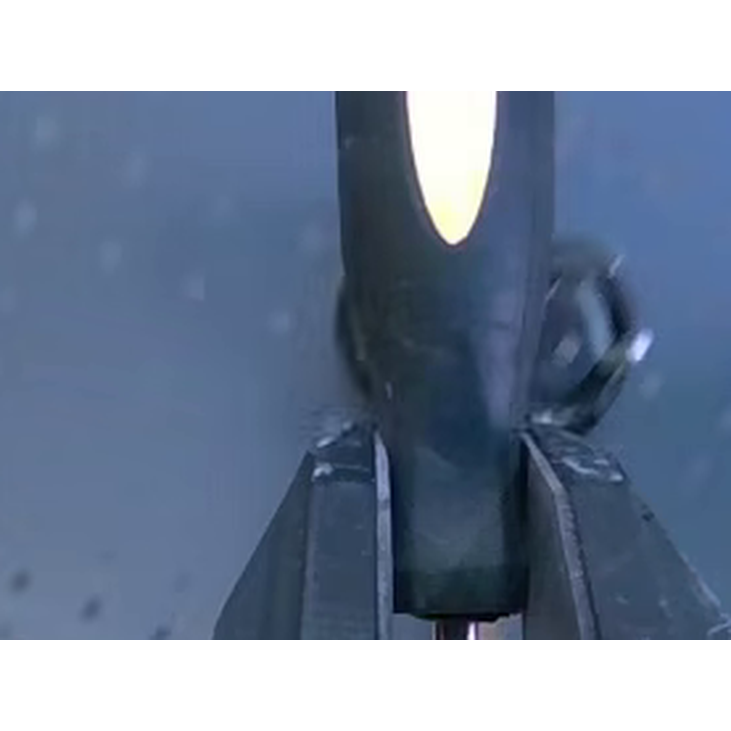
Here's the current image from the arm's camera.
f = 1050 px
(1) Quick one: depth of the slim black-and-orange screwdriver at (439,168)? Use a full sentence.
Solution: Looking through the camera, the slim black-and-orange screwdriver at (439,168) is about 11.3 centimetres away.
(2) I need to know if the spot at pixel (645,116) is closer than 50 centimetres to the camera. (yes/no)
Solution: yes
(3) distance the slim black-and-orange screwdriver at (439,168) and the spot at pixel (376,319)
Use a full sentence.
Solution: The vector from the slim black-and-orange screwdriver at (439,168) to the spot at pixel (376,319) has a length of 1.8 centimetres.
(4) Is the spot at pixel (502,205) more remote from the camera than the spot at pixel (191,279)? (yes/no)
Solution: no
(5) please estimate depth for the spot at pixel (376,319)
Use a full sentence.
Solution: From the lens, the spot at pixel (376,319) is about 11.7 centimetres away.
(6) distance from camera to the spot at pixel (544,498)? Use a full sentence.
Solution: In this image, the depth of the spot at pixel (544,498) is roughly 10.4 centimetres.
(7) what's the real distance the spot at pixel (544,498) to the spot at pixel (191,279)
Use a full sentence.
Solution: Measured point to point, the spot at pixel (544,498) and the spot at pixel (191,279) are 19.3 centimetres apart.
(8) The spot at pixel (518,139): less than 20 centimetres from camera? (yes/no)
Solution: yes
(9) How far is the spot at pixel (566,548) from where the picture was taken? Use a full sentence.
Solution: The spot at pixel (566,548) sits 9.4 centimetres from the camera.
